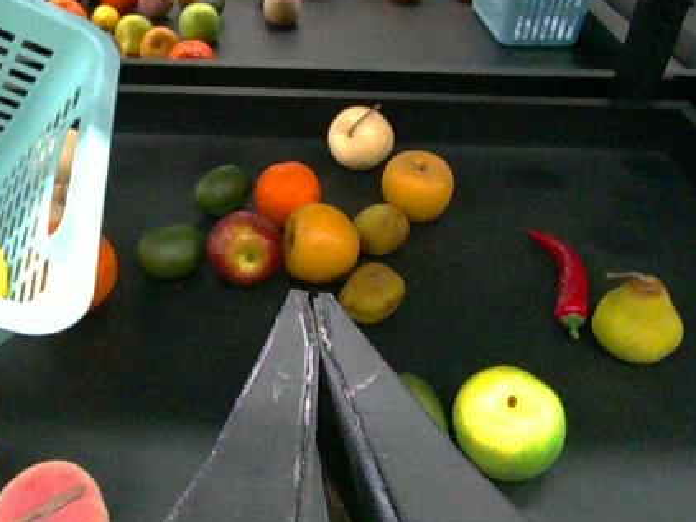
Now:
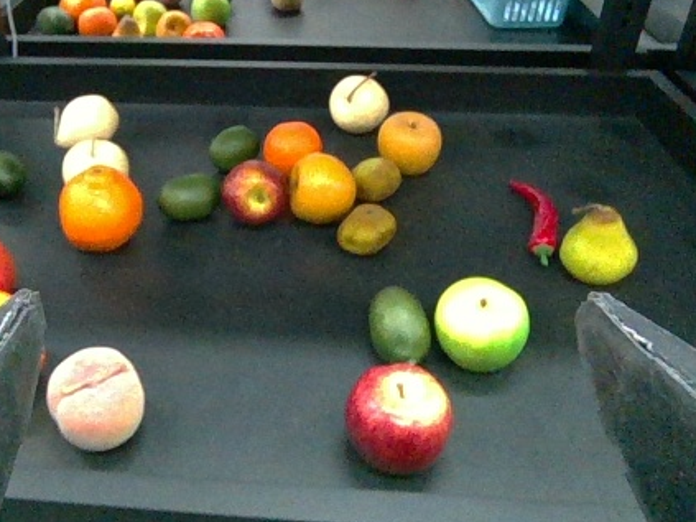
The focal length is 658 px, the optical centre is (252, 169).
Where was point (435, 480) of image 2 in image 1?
out of view
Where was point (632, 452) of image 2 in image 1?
on the gripper
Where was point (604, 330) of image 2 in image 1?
on the gripper
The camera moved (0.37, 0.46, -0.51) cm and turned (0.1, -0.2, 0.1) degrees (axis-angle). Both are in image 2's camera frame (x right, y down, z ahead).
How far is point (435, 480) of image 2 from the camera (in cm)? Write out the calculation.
Match in image 1: out of view, so can't triangulate
Depth ≈ 50.0 cm
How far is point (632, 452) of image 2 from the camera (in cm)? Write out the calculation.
Match in image 1: it moves with the camera, so can't triangulate
Depth ≈ 8.8 cm
